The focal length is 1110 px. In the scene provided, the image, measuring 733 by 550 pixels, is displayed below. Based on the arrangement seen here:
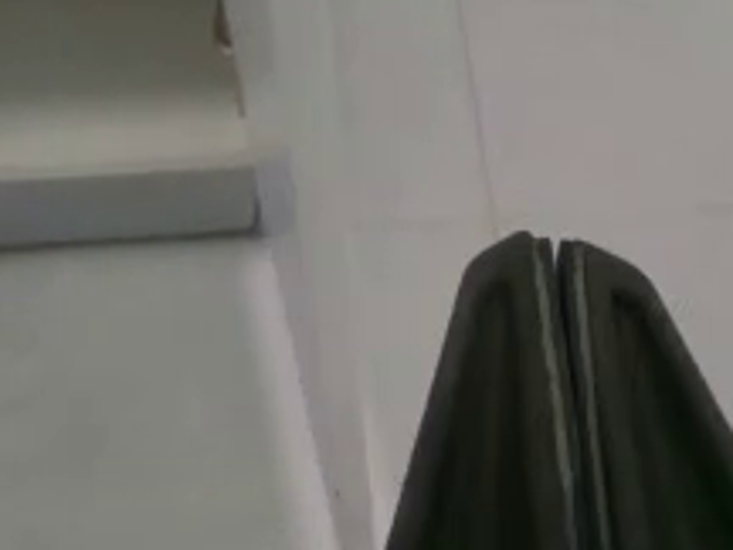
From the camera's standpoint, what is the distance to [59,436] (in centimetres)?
86.5

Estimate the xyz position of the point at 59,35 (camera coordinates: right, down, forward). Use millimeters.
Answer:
(-259, -203, 973)

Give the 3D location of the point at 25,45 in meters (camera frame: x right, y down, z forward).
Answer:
(-0.285, -0.192, 0.966)

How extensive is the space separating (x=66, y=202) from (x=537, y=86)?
18.26 inches

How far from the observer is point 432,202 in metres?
1.002

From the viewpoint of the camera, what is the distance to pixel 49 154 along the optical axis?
2.875 feet

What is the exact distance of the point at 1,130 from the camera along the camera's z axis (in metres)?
0.902

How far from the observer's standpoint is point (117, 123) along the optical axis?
89.5 centimetres

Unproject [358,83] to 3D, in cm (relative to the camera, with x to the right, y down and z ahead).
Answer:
(-0.7, -19.0, 111.5)

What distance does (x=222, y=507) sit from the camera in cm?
81.5

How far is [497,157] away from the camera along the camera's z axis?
1.034 m

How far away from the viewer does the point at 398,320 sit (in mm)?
917

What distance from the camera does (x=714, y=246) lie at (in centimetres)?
95.0

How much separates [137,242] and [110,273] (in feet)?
0.130

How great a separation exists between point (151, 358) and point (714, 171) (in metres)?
0.532

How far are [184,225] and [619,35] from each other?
0.494 metres
